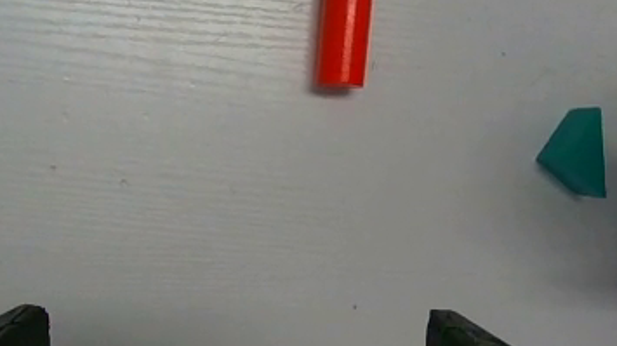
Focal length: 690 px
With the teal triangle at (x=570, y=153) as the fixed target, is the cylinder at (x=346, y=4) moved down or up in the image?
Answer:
Down.
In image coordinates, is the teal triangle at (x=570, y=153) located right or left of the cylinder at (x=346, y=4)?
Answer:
Right.
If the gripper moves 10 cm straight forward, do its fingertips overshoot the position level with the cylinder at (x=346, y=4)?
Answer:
No.
